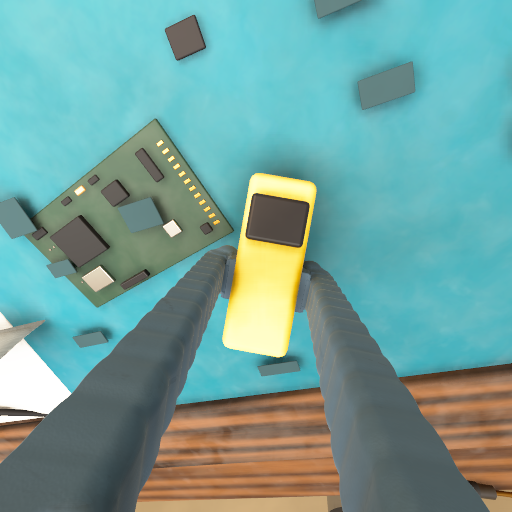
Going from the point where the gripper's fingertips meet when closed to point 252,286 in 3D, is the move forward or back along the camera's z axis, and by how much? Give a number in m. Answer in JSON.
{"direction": "back", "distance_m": 0.041}

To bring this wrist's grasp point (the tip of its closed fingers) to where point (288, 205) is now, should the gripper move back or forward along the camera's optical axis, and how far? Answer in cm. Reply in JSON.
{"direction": "back", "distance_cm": 5.2}

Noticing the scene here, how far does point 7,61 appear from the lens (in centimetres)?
28.9

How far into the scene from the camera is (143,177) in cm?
32.4

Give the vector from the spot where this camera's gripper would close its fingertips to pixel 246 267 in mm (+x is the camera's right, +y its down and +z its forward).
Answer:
(-18, -12, -41)

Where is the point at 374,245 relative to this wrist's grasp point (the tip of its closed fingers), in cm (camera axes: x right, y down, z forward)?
(12.3, -3.4, 3.3)

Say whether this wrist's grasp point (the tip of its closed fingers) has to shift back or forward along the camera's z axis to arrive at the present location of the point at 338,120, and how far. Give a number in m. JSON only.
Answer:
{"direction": "back", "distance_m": 0.022}

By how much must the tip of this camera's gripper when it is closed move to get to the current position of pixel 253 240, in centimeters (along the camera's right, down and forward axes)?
(-1.2, -3.5, -4.2)

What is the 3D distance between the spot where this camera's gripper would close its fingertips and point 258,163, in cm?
11.7

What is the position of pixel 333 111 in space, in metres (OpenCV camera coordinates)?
(0.072, -0.134, 0.277)

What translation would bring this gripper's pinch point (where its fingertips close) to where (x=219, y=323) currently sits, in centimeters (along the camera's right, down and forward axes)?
(-6.1, 7.2, 11.3)

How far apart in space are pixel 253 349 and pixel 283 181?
0.15 meters

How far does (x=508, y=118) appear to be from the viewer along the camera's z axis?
264 mm

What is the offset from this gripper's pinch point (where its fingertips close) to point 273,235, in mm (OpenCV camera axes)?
(5, -39, -51)

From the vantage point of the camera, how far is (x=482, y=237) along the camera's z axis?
0.32 metres

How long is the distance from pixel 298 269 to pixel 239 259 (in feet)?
0.17

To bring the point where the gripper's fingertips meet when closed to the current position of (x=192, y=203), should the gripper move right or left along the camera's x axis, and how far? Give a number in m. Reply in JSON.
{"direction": "left", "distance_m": 0.081}

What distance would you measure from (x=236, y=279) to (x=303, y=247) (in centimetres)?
6.5

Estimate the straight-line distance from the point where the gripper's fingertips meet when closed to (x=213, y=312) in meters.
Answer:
0.14

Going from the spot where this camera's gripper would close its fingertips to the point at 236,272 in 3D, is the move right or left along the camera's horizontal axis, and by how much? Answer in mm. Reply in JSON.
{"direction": "left", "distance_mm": 27}
